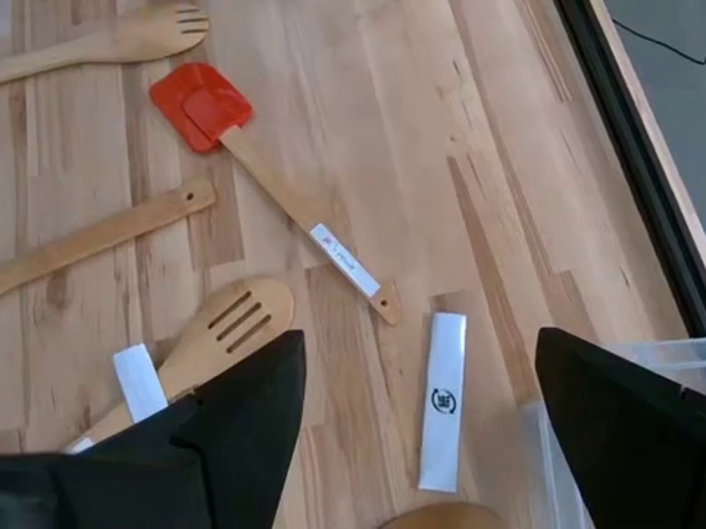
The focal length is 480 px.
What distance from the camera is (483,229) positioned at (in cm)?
38.0

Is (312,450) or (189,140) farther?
(189,140)

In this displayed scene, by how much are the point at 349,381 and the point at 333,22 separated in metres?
0.329

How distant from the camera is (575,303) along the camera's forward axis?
0.358 meters

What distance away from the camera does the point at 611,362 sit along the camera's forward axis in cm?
8.2

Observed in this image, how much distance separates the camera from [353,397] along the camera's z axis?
0.354 metres

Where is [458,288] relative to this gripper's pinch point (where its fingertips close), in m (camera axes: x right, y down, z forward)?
(0.065, 0.000, 0.261)

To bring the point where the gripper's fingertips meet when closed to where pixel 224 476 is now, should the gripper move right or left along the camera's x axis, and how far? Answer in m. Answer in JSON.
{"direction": "left", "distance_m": 0.035}

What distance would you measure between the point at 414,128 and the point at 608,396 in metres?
0.364

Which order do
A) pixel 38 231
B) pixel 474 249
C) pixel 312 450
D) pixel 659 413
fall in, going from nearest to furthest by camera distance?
pixel 659 413
pixel 312 450
pixel 474 249
pixel 38 231

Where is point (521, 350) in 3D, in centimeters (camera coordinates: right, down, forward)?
(12.7, 6.5, 35.2)

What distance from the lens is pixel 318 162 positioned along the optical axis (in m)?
0.410

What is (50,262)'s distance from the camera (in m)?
0.399

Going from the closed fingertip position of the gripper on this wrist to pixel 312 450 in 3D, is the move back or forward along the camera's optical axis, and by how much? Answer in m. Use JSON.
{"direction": "forward", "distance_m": 0.238}

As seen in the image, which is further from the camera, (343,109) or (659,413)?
(343,109)

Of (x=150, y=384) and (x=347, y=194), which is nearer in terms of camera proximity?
(x=150, y=384)

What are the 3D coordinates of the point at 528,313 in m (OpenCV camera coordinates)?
(0.136, 0.038, 0.359)

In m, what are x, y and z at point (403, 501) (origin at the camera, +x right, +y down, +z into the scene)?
(0.036, 0.167, 0.331)

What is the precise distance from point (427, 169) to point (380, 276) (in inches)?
3.98

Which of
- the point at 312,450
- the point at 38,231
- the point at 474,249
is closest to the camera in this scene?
the point at 312,450

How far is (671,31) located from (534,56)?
1320 millimetres

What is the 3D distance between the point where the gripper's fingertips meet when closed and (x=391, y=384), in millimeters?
256

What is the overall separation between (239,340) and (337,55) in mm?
270

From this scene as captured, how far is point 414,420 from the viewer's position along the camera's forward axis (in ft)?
1.133

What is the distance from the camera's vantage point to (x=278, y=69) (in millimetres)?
440

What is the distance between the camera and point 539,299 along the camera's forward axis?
36.1 cm

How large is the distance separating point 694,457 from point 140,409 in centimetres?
36.5
